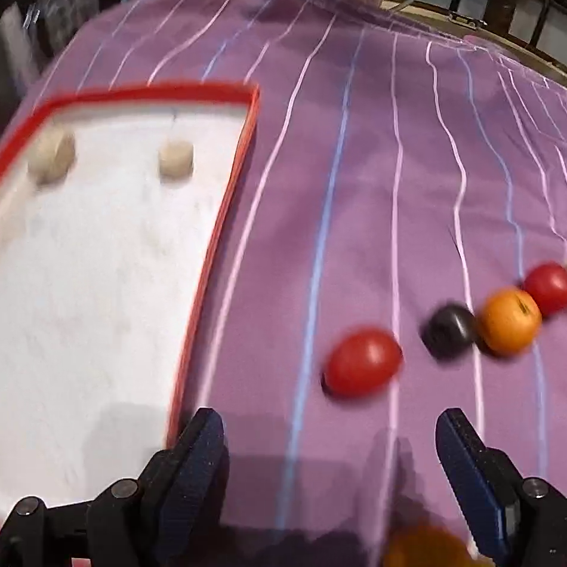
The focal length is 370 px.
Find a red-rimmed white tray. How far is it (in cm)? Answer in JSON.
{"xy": [38, 371], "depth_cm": 14.2}
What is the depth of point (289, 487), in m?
0.139
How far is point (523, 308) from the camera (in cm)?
16.4
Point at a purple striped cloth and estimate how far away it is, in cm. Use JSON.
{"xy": [416, 169], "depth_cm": 22.6}
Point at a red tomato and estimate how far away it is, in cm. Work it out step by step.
Location: (366, 360)
Edge pixels: (326, 387), (395, 341)
Apparent size = √((395 − 326)² + (387 − 341)²) = 83 px
True size ≈ 3.4 cm
Distance = focal length × true size ÷ apparent size = 370 × 3.4 ÷ 83 = 15.2 cm
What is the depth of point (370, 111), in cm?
26.6
